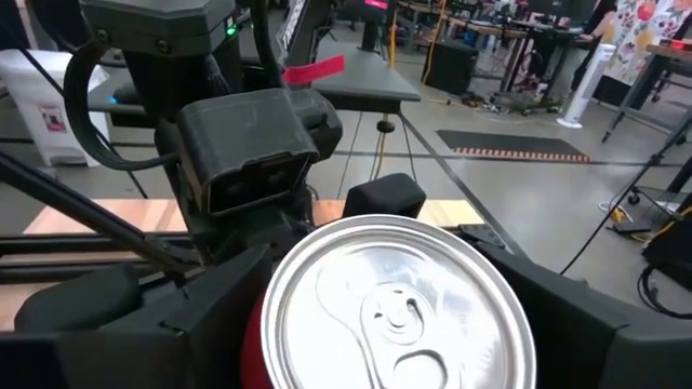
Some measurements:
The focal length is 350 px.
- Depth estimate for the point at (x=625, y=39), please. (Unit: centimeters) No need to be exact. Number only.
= 398
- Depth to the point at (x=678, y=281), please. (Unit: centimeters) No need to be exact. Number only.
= 182
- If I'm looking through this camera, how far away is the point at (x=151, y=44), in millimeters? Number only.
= 154
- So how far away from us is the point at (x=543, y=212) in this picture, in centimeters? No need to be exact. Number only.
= 242
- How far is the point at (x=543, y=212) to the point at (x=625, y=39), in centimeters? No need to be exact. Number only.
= 309
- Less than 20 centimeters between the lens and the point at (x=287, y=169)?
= Yes
